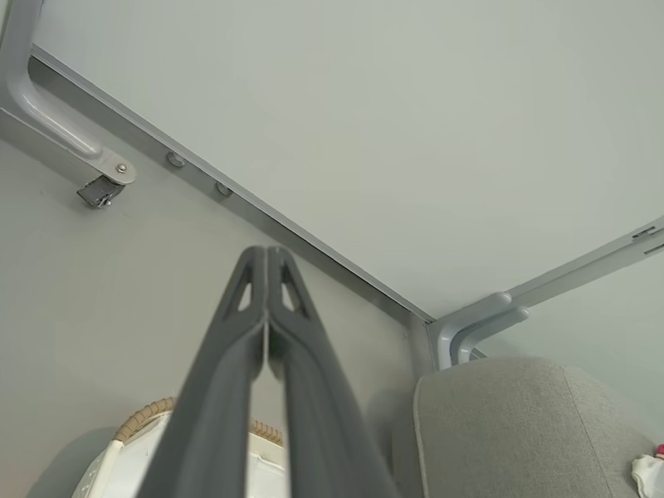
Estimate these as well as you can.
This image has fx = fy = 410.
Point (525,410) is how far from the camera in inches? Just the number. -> 22.3
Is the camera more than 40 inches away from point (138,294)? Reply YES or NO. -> NO.
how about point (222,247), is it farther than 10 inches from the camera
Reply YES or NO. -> YES.
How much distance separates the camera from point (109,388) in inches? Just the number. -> 17.6
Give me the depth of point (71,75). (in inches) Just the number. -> 21.2
